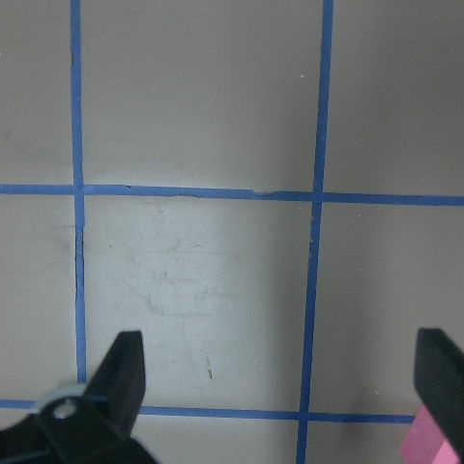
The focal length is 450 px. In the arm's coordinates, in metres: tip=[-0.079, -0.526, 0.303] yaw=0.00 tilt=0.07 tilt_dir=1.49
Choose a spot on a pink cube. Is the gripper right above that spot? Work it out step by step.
Pink cube: pixel (426, 445)
Spot straight below the gripper: (263, 228)
Gap right in the picture ≈ 0.160 m
Gap up in the picture ≈ -0.214 m
Picture right, in the arm's axes = (cos(yaw), sin(yaw)) = (cos(0.00), sin(0.00)) = (1.000, 0.000)
Picture up, in the arm's axes = (-sin(yaw), cos(yaw)) = (0.000, 1.000)
Move = gap right * picture right + gap up * picture up = 0.160 * (1.000, 0.000) + (-0.214) * (0.000, 1.000) = (0.160, -0.214) m
New position = tip + move = (-0.079, -0.526) + (0.160, -0.214) = (0.081, -0.740) m
Length of the move = sqrt(0.160^2 + (-0.214)^2) = 0.267 m
Lined up (within 0.02 m)? 0.267 >= 0.02, so no
